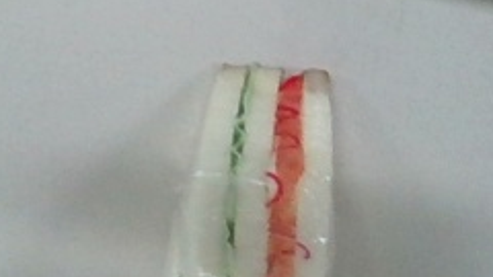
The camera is 33.8cm above the work surface.
